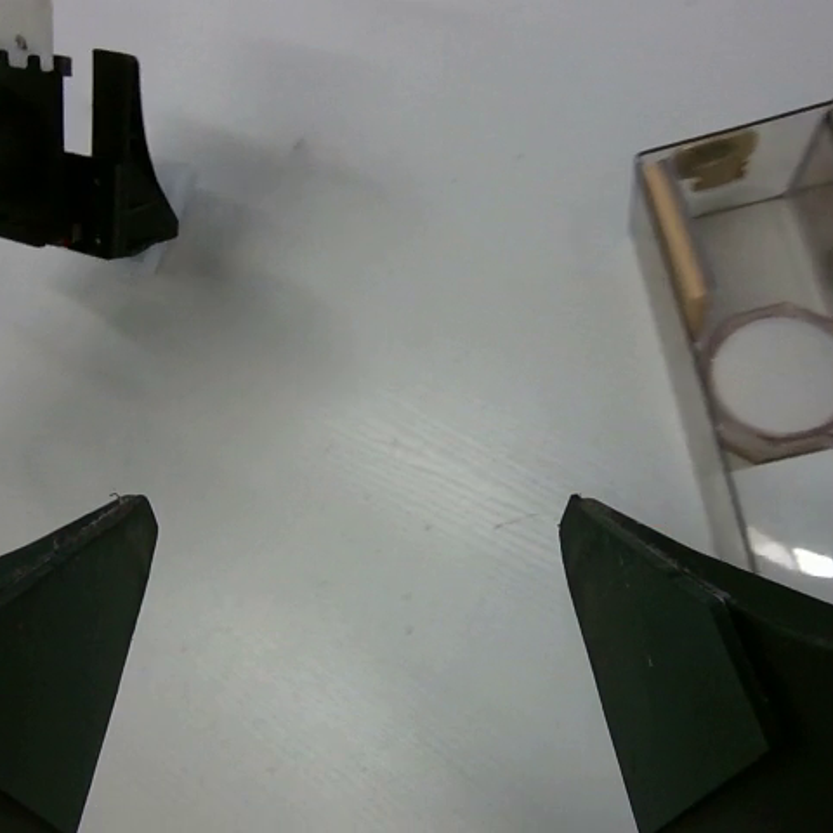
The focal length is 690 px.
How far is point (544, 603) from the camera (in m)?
0.323
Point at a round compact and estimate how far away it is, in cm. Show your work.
Pixel: (785, 372)
Opposite edges: (768, 308), (806, 449)
Size in pixels = √((806 − 768)² + (449 − 308)²) = 146 px
True size ≈ 6.4 cm
Depth = focal length × true size ÷ size in pixels = 690 × 6.4 ÷ 146 = 30.2 cm
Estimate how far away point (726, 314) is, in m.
0.333
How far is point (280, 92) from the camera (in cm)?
46.1
